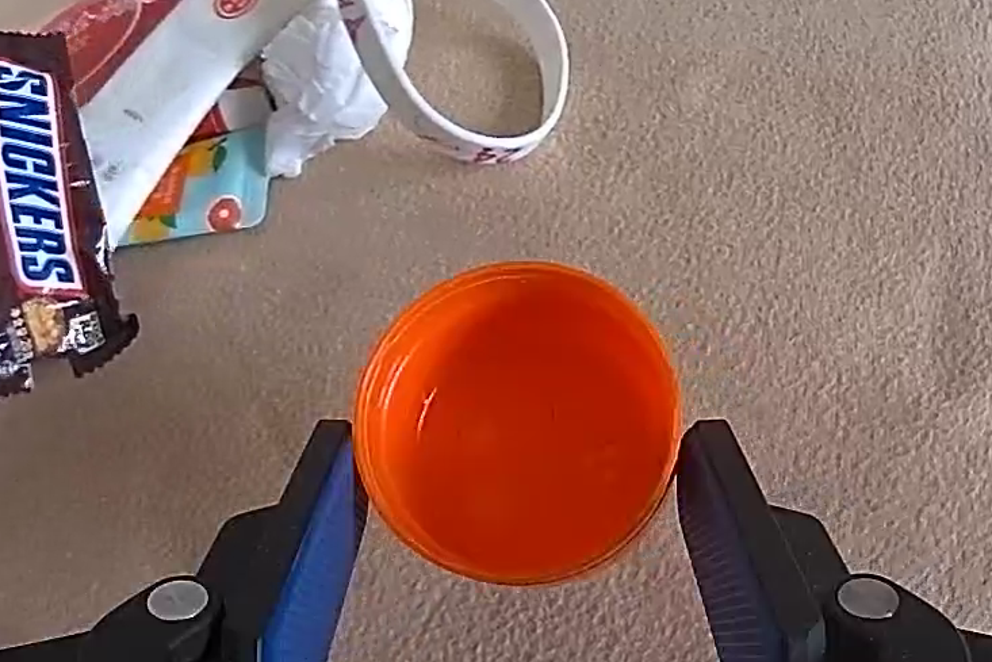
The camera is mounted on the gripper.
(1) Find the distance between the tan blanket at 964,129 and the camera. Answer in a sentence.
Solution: The camera sees the tan blanket at 964,129 at a depth of 19.2 cm.
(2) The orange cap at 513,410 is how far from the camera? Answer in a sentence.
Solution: The orange cap at 513,410 sits 11.5 cm from the camera.
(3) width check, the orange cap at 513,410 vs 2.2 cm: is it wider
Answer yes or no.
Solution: yes
